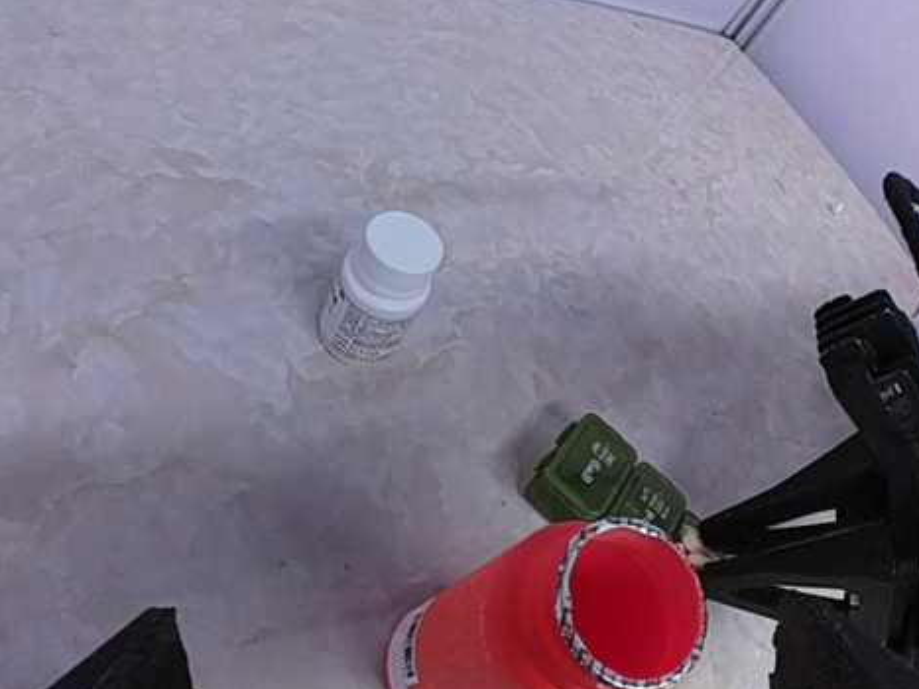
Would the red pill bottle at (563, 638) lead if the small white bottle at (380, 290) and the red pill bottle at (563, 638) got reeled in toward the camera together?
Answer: yes
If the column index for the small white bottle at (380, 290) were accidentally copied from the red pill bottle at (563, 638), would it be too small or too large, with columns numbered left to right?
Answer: too large
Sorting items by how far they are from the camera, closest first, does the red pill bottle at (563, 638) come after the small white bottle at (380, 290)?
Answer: no
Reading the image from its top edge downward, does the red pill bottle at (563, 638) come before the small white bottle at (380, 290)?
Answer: no
